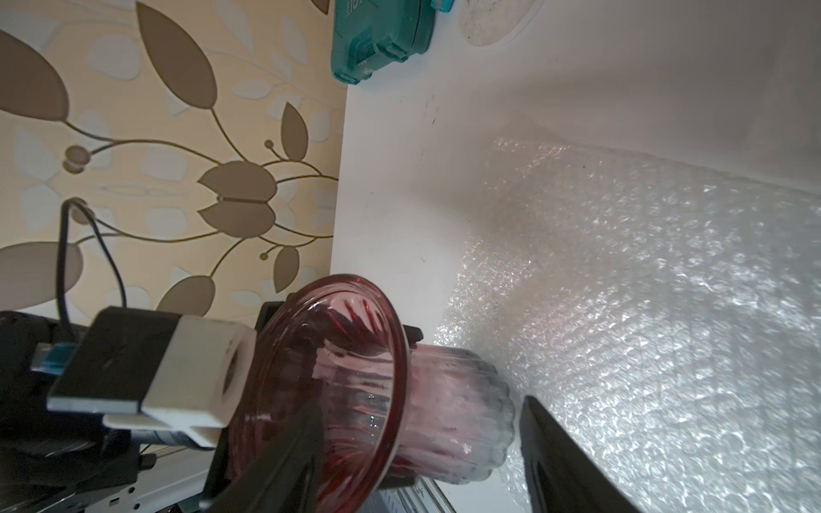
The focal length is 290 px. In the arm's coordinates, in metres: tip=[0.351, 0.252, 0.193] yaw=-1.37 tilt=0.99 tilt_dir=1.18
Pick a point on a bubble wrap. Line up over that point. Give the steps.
Bubble wrap: at (637, 298)
Spot straight below the gripper: (614, 332)
Offset right in the picture ≈ 0.014 m
Offset up in the picture ≈ 0.025 m
Picture right, in the arm's axes = (cos(yaw), sin(yaw)) = (cos(-1.37), sin(-1.37)) = (0.199, -0.980)
Picture up, in the arm's axes = (-sin(yaw), cos(yaw)) = (0.980, 0.199)
Move = offset right × picture right + offset up × picture up = 0.014 × (0.199, -0.980) + 0.025 × (0.980, 0.199) = (0.027, -0.009) m
New position = tip + move = (0.351, 0.252) + (0.027, -0.009) = (0.378, 0.243) m
Length of the move = √(0.027² + (-0.009)²) = 0.028 m
Lined up before the move (within 0.02 m)? 0.028 ≥ 0.02, so no
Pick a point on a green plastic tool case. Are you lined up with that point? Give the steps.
Green plastic tool case: at (383, 30)
Spot straight below the gripper: (614, 332)
Offset right in the picture ≈ -0.241 m
Offset up in the picture ≈ 0.322 m
Picture right, in the arm's axes = (cos(yaw), sin(yaw)) = (cos(-1.37), sin(-1.37)) = (0.199, -0.980)
Picture up, in the arm's axes = (-sin(yaw), cos(yaw)) = (0.980, 0.199)
Move = offset right × picture right + offset up × picture up = -0.241 × (0.199, -0.980) + 0.322 × (0.980, 0.199) = (0.268, 0.300) m
New position = tip + move = (0.351, 0.252) + (0.268, 0.300) = (0.619, 0.552) m
Length of the move = √(0.268² + 0.300²) = 0.402 m
Lined up (within 0.02 m)? 0.402 ≥ 0.02, so no
